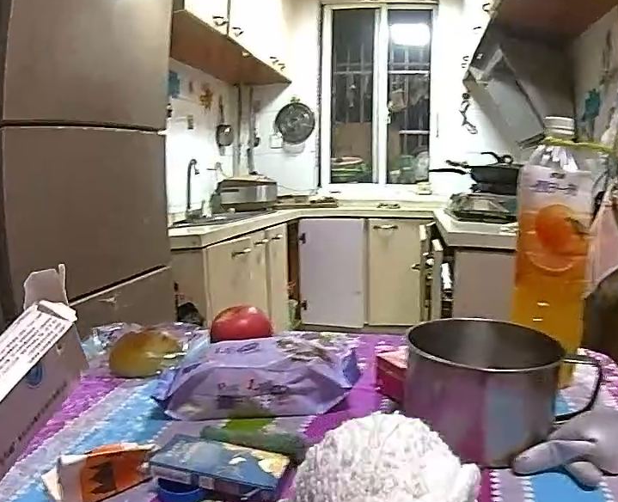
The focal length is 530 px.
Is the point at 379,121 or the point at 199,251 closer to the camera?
the point at 199,251

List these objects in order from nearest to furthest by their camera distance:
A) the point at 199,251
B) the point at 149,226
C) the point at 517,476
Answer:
the point at 517,476, the point at 149,226, the point at 199,251

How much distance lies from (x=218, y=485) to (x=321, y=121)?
342.9 centimetres

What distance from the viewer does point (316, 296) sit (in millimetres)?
3198

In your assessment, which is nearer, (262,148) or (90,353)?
(90,353)

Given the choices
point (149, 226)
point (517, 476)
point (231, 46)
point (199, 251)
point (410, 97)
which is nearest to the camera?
point (517, 476)

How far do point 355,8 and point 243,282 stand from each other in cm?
236.7

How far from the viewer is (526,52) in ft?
6.68

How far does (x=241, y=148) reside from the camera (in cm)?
353.4

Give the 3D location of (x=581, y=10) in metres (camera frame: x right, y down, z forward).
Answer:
(0.911, -0.950, 1.617)

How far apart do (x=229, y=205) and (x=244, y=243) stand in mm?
1073

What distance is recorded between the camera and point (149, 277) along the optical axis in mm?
1244

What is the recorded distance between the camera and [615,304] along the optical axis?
134.2 cm

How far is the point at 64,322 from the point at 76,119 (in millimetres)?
909

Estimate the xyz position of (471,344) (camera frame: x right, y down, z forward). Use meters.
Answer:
(0.157, 0.088, 0.490)

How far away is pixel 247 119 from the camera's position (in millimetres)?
3540

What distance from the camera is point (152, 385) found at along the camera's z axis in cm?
57.9

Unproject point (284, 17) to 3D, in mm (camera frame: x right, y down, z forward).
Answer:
(-203, -1505, 3149)

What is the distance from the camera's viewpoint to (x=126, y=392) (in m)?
0.56

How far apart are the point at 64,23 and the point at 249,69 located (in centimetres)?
217.8

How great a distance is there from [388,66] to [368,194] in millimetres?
934

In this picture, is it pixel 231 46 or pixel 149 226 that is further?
pixel 231 46

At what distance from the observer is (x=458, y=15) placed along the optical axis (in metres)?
3.30
